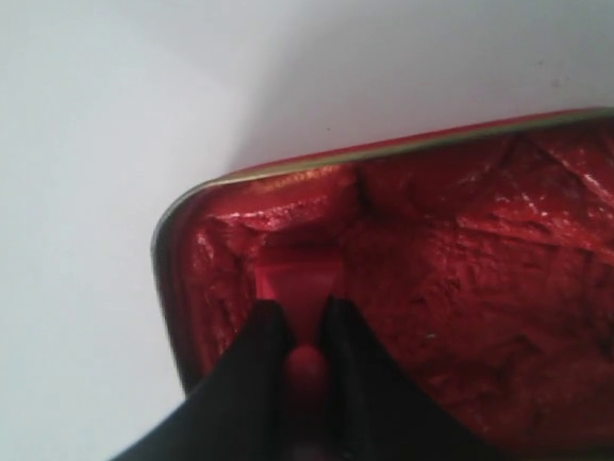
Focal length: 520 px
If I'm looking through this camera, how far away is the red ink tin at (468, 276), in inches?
roughly 4.8 in
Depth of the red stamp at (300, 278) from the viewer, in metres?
roughly 0.109 m
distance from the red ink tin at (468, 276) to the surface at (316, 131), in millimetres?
roughly 54 mm
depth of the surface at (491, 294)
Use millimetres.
roughly 121 mm
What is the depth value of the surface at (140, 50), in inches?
roughly 5.9 in
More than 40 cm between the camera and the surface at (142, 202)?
no
